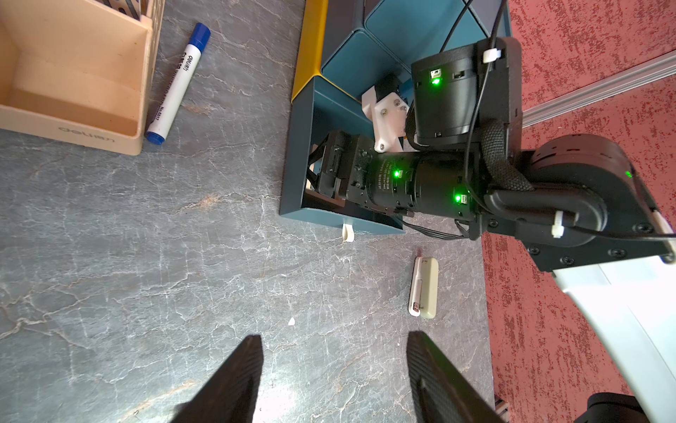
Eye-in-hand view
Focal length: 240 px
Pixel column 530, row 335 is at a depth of 62 cm.
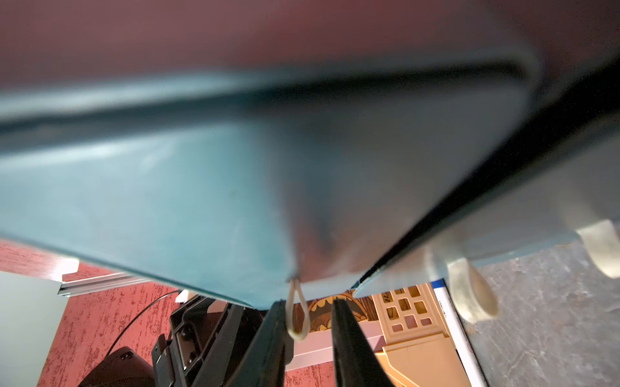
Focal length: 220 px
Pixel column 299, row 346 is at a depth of 30 cm.
